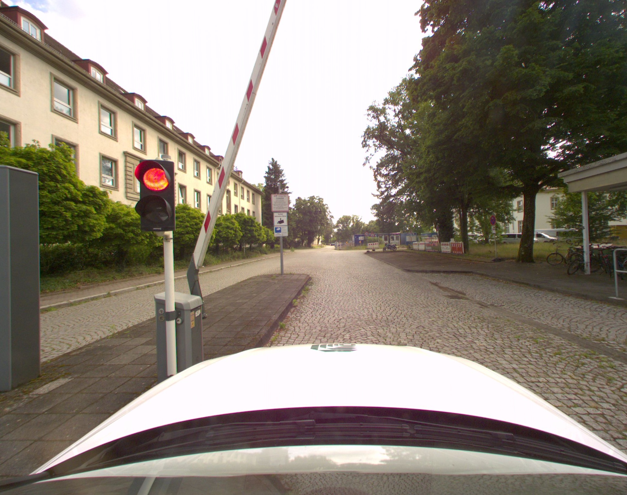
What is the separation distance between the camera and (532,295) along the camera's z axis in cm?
726

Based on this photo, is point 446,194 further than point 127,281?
Yes

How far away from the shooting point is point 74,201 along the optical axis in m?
10.9

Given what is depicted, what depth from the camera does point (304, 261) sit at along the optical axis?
23.4m

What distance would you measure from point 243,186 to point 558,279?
44242 mm

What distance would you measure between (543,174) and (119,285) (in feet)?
70.0

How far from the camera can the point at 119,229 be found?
13.5 m

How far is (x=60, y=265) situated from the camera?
15.0 metres

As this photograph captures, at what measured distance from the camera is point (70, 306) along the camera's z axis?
30.3 feet

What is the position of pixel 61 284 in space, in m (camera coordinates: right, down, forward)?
(-9.71, 1.42, 11.28)

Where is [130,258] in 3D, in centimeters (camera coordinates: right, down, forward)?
(-1139, 68, 1792)

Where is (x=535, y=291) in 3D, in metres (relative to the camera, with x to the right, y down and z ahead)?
(6.54, 1.29, 7.72)

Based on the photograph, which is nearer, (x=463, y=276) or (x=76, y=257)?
(x=463, y=276)

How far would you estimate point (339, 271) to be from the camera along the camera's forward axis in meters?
14.6

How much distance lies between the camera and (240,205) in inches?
1757

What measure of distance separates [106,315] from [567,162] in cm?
1911

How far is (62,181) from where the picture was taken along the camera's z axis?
33.6ft

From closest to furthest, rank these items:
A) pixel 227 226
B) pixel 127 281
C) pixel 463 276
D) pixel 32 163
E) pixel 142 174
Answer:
pixel 142 174, pixel 32 163, pixel 463 276, pixel 127 281, pixel 227 226

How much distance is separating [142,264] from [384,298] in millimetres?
16567

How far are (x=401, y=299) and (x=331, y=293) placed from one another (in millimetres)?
2105

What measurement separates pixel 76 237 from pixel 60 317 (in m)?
4.84

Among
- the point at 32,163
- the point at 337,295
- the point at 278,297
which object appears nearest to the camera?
the point at 278,297

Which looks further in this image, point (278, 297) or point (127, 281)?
point (127, 281)
